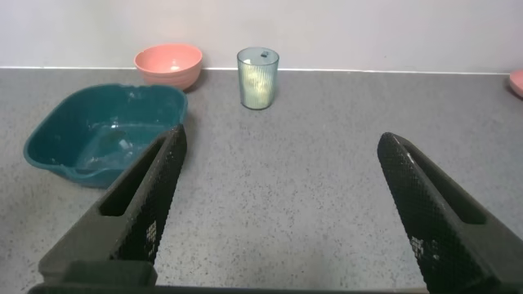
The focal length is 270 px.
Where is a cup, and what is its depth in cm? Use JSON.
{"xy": [257, 77], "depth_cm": 51.7}
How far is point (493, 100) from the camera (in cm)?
64.5
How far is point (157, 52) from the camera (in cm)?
62.6
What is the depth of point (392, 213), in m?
0.398
